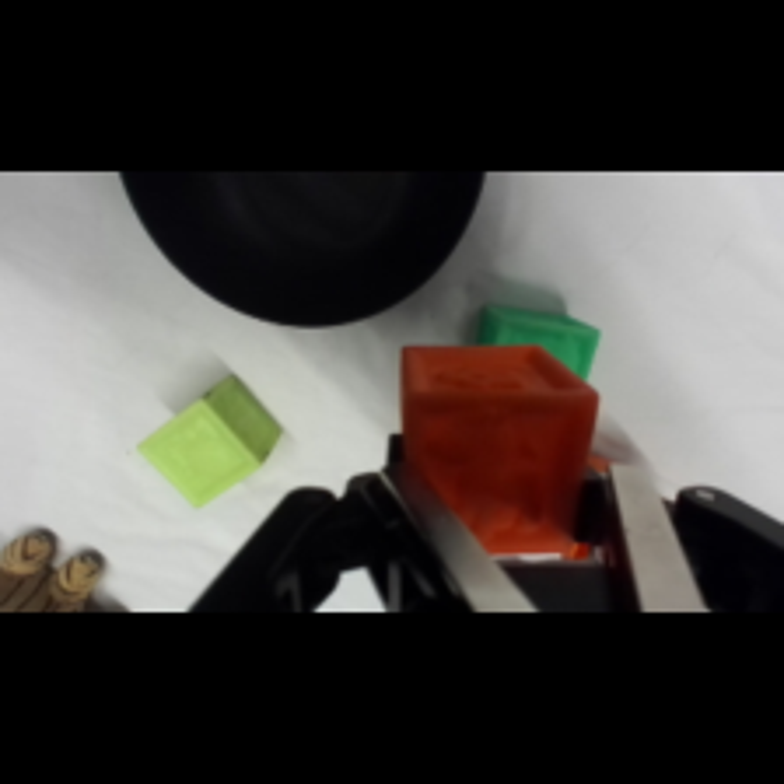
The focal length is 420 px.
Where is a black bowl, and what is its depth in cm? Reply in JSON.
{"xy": [302, 243], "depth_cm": 26.5}
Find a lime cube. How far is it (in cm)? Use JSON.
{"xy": [211, 439], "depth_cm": 25.6}
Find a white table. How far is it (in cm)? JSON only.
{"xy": [71, 334], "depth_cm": 29.0}
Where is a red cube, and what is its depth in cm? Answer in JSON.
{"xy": [498, 439], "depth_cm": 11.7}
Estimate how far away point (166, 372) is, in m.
0.296
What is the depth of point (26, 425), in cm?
31.1
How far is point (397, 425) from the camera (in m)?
0.304
